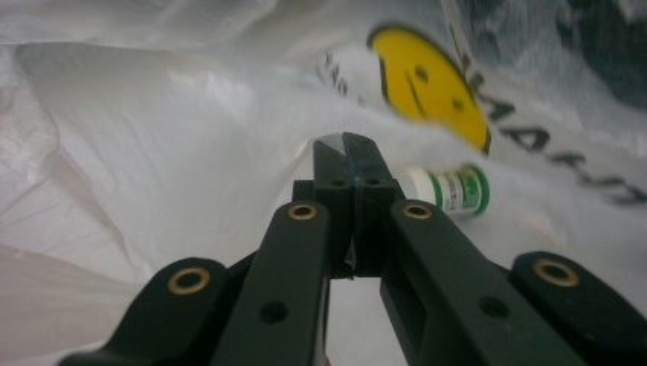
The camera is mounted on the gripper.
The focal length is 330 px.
**Question:** How far back is the spot at pixel (440, 159) relative to the little bottle @ (449, 189), as seen by the camera? Round it. Say it as you would aloud.
**Answer:** Seven centimetres.

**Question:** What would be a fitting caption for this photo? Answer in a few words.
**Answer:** Robot gripper reaching toward a small container

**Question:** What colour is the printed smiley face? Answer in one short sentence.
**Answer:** The smiley face is yellow.

**Question:** Can you measure the spot at pixel (559, 144) to the little bottle @ (449, 189)? Round it. Say it as you would aloud.
**Answer:** Fifteen centimetres.

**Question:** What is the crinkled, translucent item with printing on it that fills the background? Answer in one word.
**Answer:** Bag

